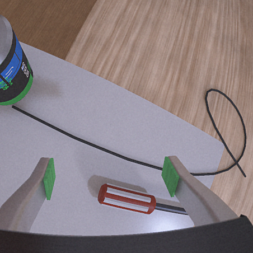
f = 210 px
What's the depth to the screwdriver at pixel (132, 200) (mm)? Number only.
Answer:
238
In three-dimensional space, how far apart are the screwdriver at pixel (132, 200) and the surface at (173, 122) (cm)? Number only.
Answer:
12.3
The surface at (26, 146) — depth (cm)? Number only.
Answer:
23.8
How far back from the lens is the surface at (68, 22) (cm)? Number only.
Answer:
113.3
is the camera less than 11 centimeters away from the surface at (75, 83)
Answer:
No.
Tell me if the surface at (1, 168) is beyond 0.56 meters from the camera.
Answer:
No.
